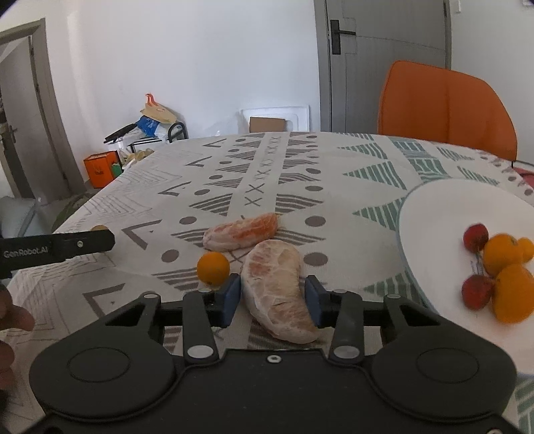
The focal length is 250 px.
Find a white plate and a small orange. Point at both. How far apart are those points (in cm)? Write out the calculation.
White plate: at (436, 213), depth: about 18.4 cm
Small orange: at (212, 265), depth: about 17.0 cm
Gap in the image plane: about 18.9 cm
Depth gap = 18.4 - 17.0 = 1.4 cm
Total distance = sqrt(gap in the image plane^2 + depth gap^2) = sqrt(18.9^2 + 1.4^2) = 19.0 cm
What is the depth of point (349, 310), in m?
0.079
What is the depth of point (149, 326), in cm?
6.5
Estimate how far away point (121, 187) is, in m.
0.334
